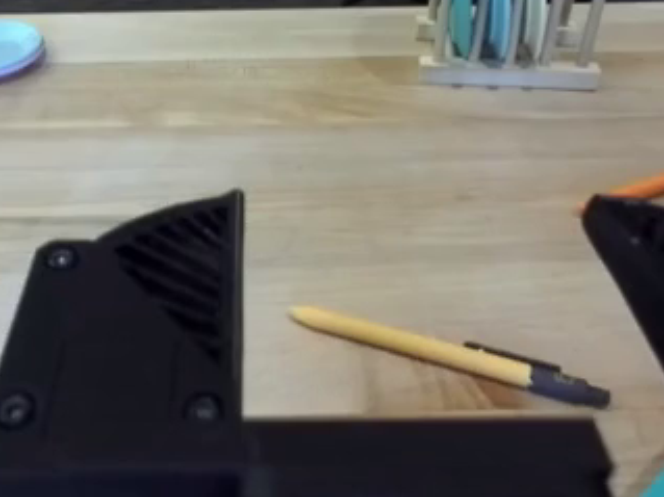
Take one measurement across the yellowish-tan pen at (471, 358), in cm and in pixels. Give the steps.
Real size ~ 14.5 cm
Edge pixels: (295, 307), (609, 398)
Size in the image = sqrt((609 - 295)**2 + (398 - 307)**2) = 327 px
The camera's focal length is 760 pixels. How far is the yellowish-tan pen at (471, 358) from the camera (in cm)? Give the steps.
Depth = focal length * real size / size in the image = 760 * 14.5 / 327 = 33.7 cm
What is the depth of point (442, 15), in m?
0.537
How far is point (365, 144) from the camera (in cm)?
49.9
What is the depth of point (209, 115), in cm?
53.2
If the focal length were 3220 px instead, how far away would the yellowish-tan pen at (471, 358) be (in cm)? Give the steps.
Depth = focal length * real size / size in the image = 3220 * 14.5 / 327 = 142.8 cm
